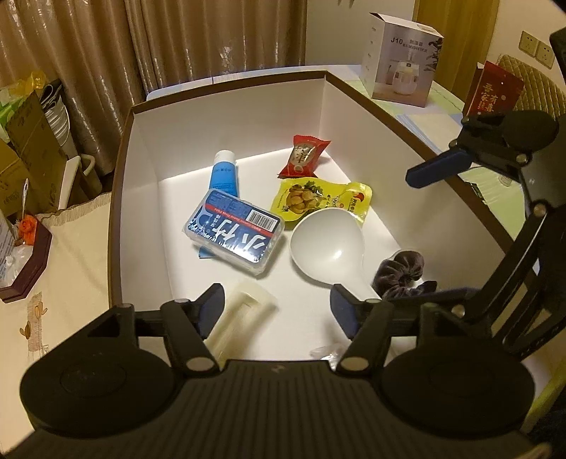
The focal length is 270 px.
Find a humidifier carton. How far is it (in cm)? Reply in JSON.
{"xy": [403, 59], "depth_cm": 39.7}
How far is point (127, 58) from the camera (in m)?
0.889
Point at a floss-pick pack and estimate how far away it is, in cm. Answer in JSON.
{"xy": [234, 235], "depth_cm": 22.9}
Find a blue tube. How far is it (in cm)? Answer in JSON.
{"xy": [222, 172], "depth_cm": 29.3}
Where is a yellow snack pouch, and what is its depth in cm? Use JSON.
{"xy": [318, 200], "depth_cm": 27.2}
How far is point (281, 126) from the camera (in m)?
0.324
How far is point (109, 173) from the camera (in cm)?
135.9
